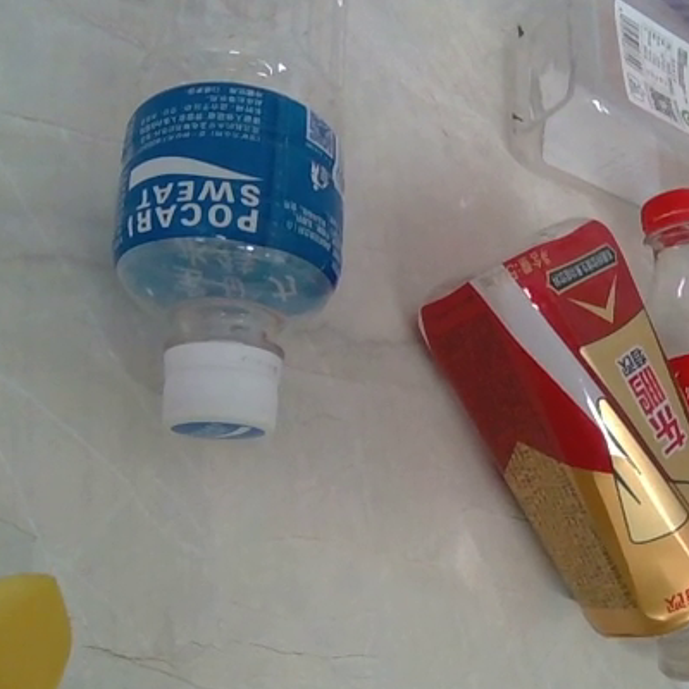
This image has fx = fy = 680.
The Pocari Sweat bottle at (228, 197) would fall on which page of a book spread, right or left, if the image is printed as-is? left
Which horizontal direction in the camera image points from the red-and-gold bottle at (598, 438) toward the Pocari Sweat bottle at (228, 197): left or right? left
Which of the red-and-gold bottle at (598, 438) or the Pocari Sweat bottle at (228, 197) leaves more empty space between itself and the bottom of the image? the Pocari Sweat bottle
